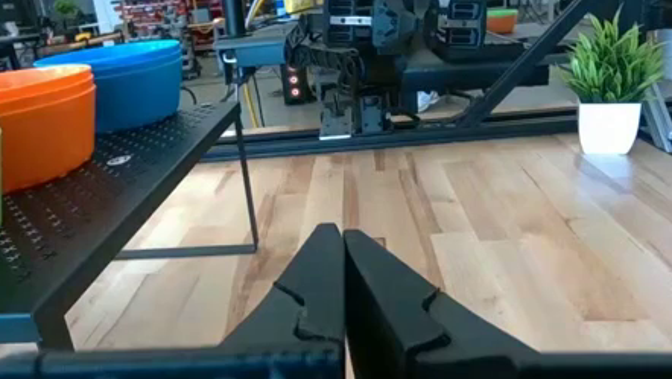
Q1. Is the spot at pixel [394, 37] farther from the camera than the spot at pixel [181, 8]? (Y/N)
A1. N

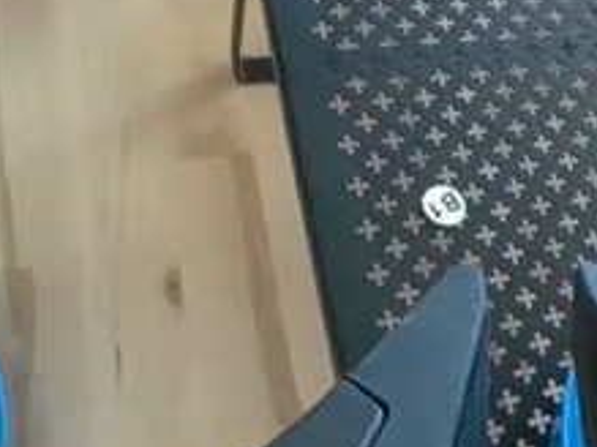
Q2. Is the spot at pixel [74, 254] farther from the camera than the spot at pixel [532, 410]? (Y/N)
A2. Y

